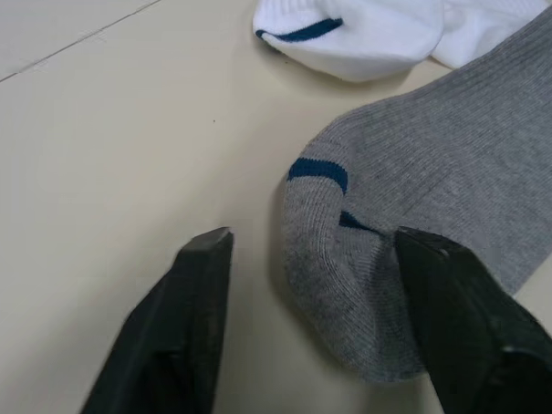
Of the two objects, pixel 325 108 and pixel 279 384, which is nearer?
pixel 279 384

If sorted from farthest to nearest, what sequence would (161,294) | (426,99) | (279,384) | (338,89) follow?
(338,89) → (426,99) → (279,384) → (161,294)

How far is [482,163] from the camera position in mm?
112

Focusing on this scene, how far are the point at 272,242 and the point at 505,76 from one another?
10.4 centimetres

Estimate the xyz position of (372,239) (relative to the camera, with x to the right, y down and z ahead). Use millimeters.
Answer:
(26, 9, 97)

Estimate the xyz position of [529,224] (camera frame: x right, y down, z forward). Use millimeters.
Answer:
(76, 5, 106)

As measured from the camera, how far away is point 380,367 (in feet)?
0.274

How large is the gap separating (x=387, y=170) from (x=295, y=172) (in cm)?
3.0

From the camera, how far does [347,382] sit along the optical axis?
8.8 centimetres

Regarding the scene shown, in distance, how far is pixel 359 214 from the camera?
0.100 m

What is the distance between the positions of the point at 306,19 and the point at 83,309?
0.450ft

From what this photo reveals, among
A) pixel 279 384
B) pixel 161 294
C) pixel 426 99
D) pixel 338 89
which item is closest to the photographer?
pixel 161 294

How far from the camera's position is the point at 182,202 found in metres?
0.111

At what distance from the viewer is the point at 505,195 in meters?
0.108

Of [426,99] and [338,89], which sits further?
[338,89]

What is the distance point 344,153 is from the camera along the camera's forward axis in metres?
0.102

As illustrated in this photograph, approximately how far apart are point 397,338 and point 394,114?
0.229 ft

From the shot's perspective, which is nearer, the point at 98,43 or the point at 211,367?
the point at 211,367

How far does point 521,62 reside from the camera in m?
0.127

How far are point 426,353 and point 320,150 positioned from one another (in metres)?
0.056

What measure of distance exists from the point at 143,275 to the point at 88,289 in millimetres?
14

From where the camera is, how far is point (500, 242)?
0.102 metres

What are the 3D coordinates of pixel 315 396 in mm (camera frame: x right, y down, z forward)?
(10, 46, 87)
